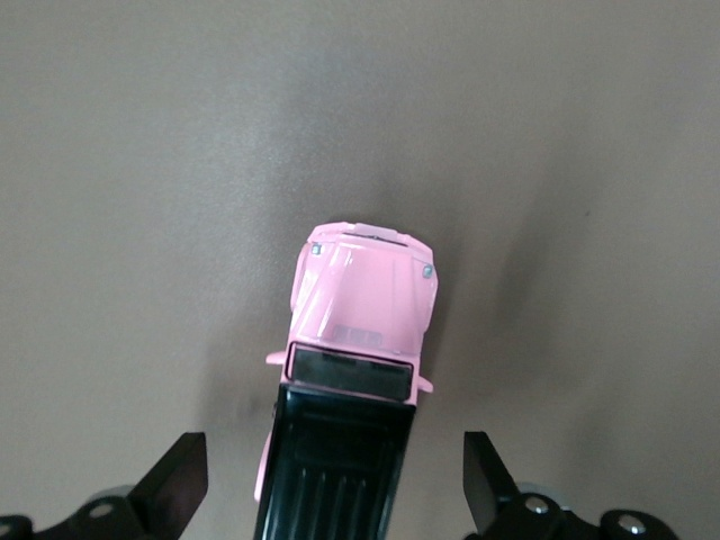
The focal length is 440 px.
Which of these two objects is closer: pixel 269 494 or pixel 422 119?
pixel 269 494

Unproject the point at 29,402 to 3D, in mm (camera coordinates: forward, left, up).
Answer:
(177, 137, -52)

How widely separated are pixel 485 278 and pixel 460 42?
9.2 cm

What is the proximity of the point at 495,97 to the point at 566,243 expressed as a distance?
65mm

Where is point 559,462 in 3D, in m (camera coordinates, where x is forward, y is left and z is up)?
(0.190, -0.086, -0.083)

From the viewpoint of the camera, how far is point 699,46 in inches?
6.62

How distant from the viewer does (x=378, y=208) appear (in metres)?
0.173

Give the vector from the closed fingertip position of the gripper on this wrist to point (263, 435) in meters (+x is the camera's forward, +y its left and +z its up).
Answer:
(0.019, 0.032, -0.006)

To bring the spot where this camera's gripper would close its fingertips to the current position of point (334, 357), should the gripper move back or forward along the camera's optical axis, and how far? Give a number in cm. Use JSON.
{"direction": "back", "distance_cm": 2.2}

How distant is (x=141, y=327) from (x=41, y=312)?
0.040m

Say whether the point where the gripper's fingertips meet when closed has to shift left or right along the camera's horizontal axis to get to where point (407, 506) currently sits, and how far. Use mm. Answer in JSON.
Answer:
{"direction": "right", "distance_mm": 30}

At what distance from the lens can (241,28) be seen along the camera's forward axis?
0.527ft

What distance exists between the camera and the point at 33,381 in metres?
0.176

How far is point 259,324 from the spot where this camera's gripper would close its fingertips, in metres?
0.054

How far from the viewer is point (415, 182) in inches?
6.76

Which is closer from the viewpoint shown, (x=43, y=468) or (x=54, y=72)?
(x=54, y=72)

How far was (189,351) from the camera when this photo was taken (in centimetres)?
17.7

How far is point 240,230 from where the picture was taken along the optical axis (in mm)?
171

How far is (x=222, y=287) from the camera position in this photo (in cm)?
17.4

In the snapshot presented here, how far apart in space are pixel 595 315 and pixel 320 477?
0.422 feet

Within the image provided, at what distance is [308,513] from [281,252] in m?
0.093

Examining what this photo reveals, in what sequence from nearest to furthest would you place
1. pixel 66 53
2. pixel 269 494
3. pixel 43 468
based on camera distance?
pixel 269 494 < pixel 66 53 < pixel 43 468

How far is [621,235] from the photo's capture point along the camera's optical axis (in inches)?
6.98

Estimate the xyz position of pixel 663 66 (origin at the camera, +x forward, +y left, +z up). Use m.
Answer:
(0.169, -0.117, 0.081)

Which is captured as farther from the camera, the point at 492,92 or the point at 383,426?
the point at 492,92

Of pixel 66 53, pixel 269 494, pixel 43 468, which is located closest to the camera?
pixel 269 494

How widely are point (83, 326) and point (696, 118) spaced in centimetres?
25.9
